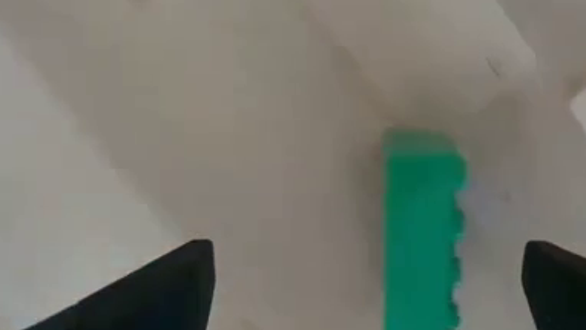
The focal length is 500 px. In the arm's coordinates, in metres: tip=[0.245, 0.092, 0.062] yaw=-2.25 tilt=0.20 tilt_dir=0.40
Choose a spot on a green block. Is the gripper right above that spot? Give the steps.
Green block: pixel (424, 240)
Spot straight below the gripper: (387, 203)
Offset right in the image ≈ 0.011 m
Offset up in the image ≈ -0.010 m
Image right, in the arm's axes = (cos(yaw), sin(yaw)) = (cos(-2.25), sin(-2.25)) = (-0.628, -0.778)
Image up, in the arm's axes = (-sin(yaw), cos(yaw)) = (0.778, -0.628)
Move = offset right * image right + offset up * image up = 0.011 * (-0.628, -0.778) + (-0.010) * (0.778, -0.628) = (-0.015, -0.002) m
Goal = tip + move = (0.245, 0.092) + (-0.015, -0.002) = (0.230, 0.090) m
Length of the move = sqrt((-0.015)^2 + (-0.002)^2) = 0.015 m
Lined up (within 0.02 m)? 0.015 < 0.02, so yes
